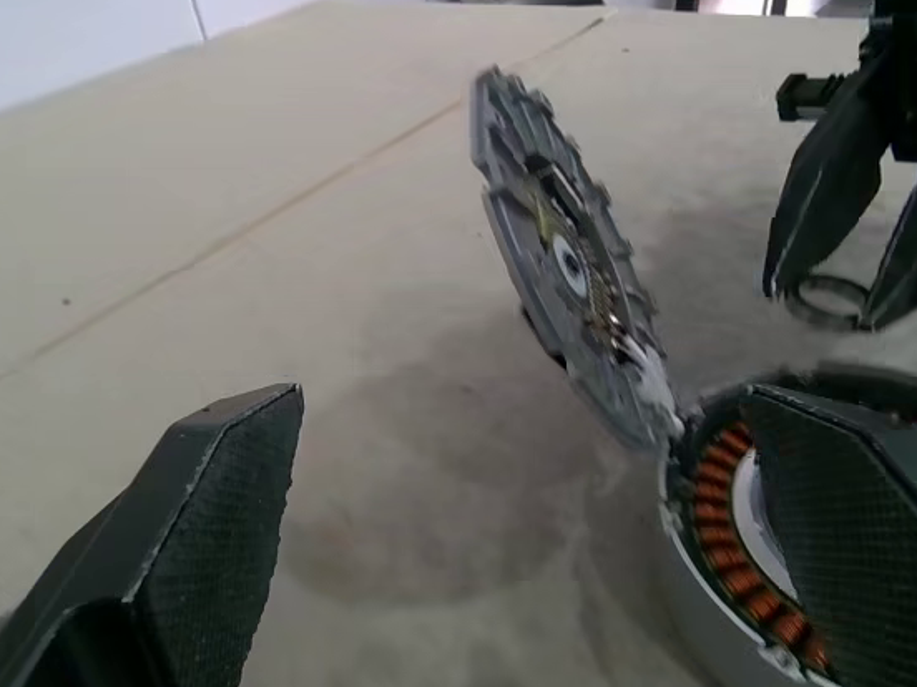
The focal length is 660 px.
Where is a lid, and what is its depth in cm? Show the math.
Location: (565, 251)
Edges: (486, 72), (652, 447)
Size in pixels = √((652 − 486)² + (447 − 72)²) = 410 px
Actual size ≈ 8.1 cm
Distance = focal length × actual size / size in pixels = 660 × 8.1 / 410 = 13.0 cm
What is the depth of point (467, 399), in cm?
21.0
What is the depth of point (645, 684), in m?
0.14
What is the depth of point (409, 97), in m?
0.46
